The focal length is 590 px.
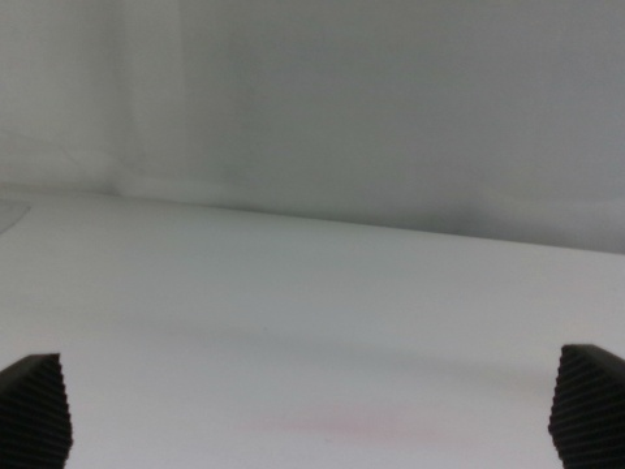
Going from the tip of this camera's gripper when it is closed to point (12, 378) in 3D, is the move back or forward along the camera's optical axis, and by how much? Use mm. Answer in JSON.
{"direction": "back", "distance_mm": 18}

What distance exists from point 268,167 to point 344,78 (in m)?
0.118

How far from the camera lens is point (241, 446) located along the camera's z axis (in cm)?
34.5

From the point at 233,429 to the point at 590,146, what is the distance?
399 mm

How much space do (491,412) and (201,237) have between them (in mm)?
316

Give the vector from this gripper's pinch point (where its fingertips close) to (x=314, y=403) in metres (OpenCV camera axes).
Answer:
(0.000, 0.075, 0.258)

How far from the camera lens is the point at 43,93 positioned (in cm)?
60.6

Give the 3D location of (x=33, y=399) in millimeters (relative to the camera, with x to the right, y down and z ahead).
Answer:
(-50, 29, 103)

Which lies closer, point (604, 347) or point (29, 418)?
point (29, 418)

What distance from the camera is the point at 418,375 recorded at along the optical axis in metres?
0.403

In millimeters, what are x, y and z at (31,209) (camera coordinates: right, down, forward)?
(-301, -27, 620)

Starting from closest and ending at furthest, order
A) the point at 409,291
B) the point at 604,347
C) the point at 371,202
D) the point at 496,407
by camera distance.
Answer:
the point at 496,407 < the point at 604,347 < the point at 409,291 < the point at 371,202

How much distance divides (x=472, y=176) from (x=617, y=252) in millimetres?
160

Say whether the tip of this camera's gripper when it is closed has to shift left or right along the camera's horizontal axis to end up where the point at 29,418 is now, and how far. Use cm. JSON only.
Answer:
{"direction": "left", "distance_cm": 5.2}

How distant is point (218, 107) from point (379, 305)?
0.253 m

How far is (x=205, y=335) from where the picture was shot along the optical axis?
0.435m

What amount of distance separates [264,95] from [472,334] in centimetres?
28.8

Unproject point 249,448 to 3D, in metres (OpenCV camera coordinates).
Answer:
(-0.037, 0.125, 0.343)

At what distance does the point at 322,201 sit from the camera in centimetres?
60.7

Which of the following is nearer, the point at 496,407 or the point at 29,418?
the point at 29,418

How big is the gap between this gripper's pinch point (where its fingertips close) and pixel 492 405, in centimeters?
29.6

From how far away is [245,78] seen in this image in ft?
1.825

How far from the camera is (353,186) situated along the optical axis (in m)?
0.593

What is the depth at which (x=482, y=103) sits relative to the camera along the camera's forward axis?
21.02 inches

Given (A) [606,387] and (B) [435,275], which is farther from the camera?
(B) [435,275]

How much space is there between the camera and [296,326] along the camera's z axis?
1.474ft

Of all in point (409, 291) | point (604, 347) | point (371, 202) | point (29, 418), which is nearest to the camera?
point (29, 418)
